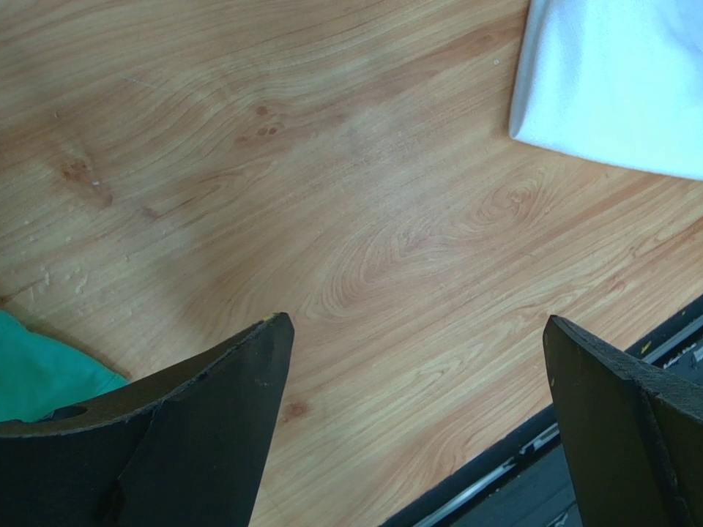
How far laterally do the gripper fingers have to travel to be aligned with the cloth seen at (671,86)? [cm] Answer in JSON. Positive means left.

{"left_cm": -18.7}

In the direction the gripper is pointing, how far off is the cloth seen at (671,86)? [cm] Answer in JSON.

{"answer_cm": 25.1}

